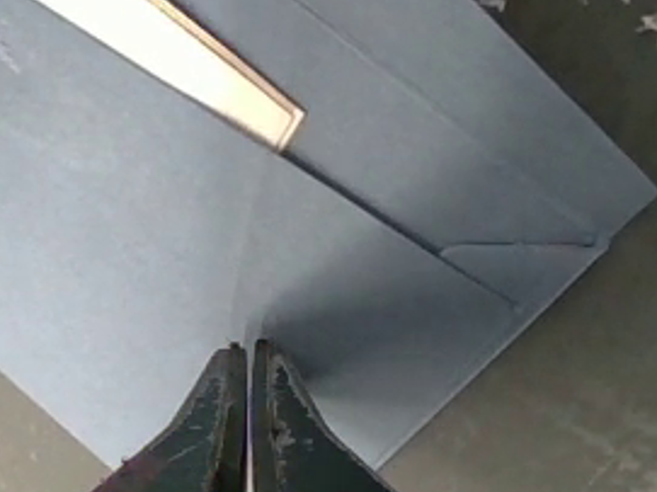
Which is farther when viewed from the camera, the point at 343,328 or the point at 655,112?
the point at 343,328

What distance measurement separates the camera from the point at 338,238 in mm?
126

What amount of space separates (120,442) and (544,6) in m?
0.118

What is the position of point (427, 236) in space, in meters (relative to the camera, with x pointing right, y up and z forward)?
(0.012, 0.001, 0.121)

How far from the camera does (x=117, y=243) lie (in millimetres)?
150

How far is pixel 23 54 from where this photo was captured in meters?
0.138

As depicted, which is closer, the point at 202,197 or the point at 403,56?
the point at 403,56

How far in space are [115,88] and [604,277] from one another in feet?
0.231

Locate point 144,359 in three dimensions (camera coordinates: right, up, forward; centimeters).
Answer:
(-3.2, -2.0, 16.4)

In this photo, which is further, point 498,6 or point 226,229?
point 226,229

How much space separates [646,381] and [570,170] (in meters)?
0.031

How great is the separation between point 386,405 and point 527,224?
38 mm

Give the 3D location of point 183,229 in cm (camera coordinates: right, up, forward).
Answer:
(-2.2, 0.3, 14.1)

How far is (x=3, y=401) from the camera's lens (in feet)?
0.656

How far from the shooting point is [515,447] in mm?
137

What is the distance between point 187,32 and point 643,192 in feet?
0.196

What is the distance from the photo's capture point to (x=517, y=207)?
4.48 inches

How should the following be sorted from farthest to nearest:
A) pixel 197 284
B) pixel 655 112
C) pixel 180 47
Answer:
1. pixel 197 284
2. pixel 180 47
3. pixel 655 112

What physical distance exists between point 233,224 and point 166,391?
44 millimetres

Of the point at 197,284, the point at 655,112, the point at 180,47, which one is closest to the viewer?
the point at 655,112

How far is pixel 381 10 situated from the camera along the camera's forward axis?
0.358ft

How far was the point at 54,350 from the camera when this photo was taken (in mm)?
176

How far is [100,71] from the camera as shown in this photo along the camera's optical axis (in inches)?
5.20
